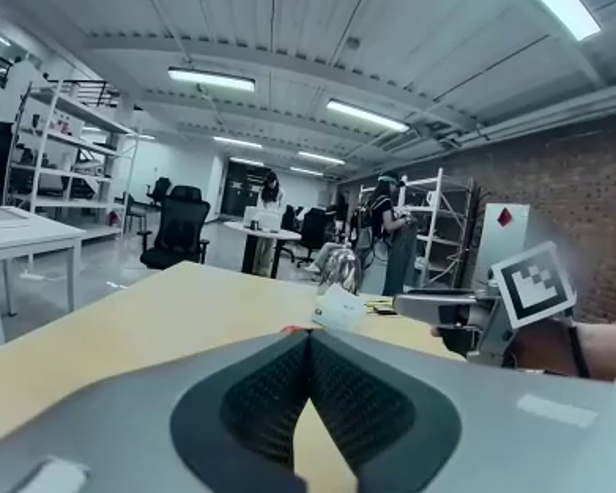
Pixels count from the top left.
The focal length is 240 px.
In this image, the depth of the point at (x=169, y=145) is roughly 4.53 m.
The z-distance from the camera to the point at (x=82, y=192) is 3.40 m.
The estimated depth of the point at (x=134, y=87) from the camera is 3.11 m.
The distance from the camera to the point at (x=148, y=155) is 4.48 m.
The distance from the point at (x=134, y=87) to the point at (x=82, y=192) is 2.23 m.
